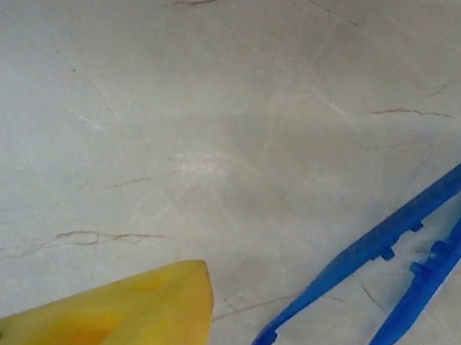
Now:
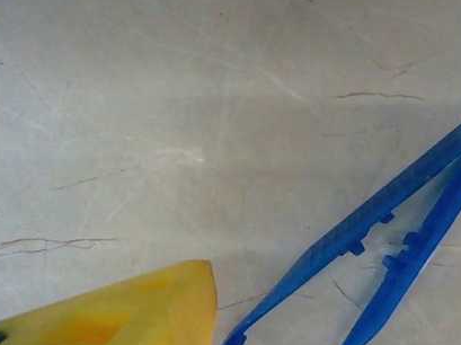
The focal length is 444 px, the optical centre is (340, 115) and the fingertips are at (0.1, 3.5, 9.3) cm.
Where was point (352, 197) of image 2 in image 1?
[384, 206]
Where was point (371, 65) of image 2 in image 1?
[408, 85]
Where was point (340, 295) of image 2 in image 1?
[368, 299]
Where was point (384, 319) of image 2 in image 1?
[409, 324]
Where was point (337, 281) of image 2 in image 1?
[366, 285]
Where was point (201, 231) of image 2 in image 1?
[241, 232]
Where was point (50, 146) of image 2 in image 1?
[109, 146]
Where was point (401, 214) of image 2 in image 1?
[430, 224]
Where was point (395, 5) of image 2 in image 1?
[433, 31]
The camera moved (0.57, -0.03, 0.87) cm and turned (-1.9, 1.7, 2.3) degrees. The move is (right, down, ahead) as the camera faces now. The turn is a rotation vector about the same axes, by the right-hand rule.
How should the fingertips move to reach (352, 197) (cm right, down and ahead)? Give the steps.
Match in image 1: (384, 206)
Lens distortion: small
Without the rotation = (384, 206) rotated by (1.9, -1.7, -2.3) degrees = (374, 189)
Disparity in x = 374 - 352 = 22 px
Pixels from centre = 374 - 340 = 34 px
Depth = (focal length * move right - pixels from centre * move ahead) / disparity = (444 * 0.57 - 34 * 0.87) / 22 = (253.08 - 29.58) / 22 = 223.5 / 22 = 10.2 cm
Right of the camera = (x - centre x) * depth / focal length = (352 - 340) * 10.2 / 444 = 0.3 cm
Down from the camera = (y - centre y) * depth / focal length = (197 - 115) * 10.2 / 444 = 1.9 cm
Offset = (right, down, depth) - fingertips = (0.3, 1.9, 10.2) - (0.1, 3.5, 9.3) = (0.2, -1.6, 0.9) cm
Between the fingers? maybe
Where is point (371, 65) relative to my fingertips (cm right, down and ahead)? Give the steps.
Match in image 1: (408, 85)
Lens distortion: small
Without the rotation = (408, 85) rotated by (1.9, -1.7, -2.3) degrees = (393, 68)
Disparity in x = 393 - 371 = 22 px
Pixels from centre = 393 - 340 = 53 px
Depth = (focal length * move right - pixels from centre * move ahead) / disparity = (444 * 0.57 - 53 * 0.87) / 22 = (253.08 - 46.11) / 22 = 206.97 / 22 = 9.4 cm
Right of the camera = (x - centre x) * depth / focal length = (371 - 340) * 9.4 / 444 = 0.7 cm
Down from the camera = (y - centre y) * depth / focal length = (65 - 115) * 9.4 / 444 = -1.1 cm
Offset = (right, down, depth) - fingertips = (0.7, -1.1, 9.4) - (0.1, 3.5, 9.3) = (0.6, -4.6, 0.1) cm
Between the fingers? no
